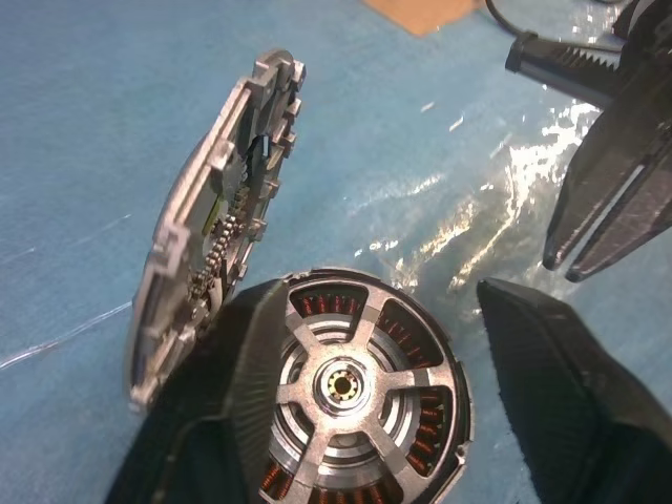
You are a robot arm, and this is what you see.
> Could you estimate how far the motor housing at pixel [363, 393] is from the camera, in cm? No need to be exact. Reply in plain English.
The motor housing at pixel [363, 393] is at a depth of 14 cm.
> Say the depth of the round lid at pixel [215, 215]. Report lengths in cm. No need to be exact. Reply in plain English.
The estimated depth of the round lid at pixel [215, 215] from the camera is 9 cm.
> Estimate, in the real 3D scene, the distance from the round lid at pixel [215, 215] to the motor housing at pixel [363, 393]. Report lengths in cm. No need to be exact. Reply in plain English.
The round lid at pixel [215, 215] and the motor housing at pixel [363, 393] sit about 8 cm from each other.
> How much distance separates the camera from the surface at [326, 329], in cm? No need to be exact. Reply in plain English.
Measured from the camera, the surface at [326, 329] is 15 cm away.
